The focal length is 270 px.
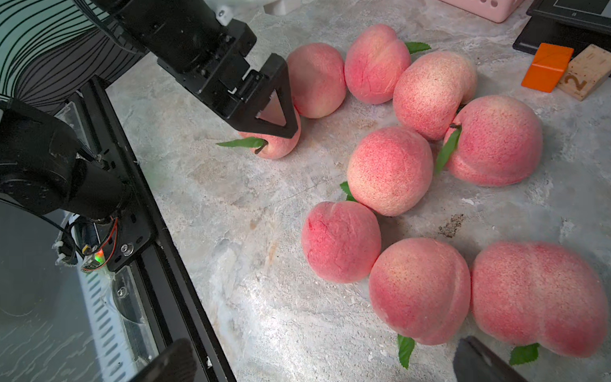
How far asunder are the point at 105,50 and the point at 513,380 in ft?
2.36

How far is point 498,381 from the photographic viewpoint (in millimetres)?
71

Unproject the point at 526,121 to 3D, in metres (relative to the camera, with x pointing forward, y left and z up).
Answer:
(0.202, -0.175, 0.051)

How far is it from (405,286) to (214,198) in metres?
0.26

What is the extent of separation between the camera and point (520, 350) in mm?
176

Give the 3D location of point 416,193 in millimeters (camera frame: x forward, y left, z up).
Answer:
(222, -96, -2)

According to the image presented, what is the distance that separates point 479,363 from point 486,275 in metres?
0.12

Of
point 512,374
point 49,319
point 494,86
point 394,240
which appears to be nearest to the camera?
point 512,374

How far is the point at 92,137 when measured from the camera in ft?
1.55

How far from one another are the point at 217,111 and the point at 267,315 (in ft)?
0.63

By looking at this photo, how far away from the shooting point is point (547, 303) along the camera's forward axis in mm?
155

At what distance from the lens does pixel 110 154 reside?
43.3 cm

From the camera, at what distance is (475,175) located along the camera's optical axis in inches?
9.05

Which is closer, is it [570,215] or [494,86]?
[570,215]

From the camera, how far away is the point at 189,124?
1.378 feet

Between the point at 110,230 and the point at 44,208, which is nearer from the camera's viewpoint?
the point at 44,208

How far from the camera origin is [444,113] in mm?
244

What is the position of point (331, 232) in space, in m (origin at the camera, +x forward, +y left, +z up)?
(0.208, -0.022, -0.031)

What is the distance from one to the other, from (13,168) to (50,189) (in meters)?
0.03

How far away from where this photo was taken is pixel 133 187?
0.39m

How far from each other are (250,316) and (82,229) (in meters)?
0.27

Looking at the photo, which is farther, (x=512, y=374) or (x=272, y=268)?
(x=272, y=268)

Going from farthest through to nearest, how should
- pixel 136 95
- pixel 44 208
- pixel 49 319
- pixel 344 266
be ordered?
pixel 136 95 → pixel 49 319 → pixel 44 208 → pixel 344 266
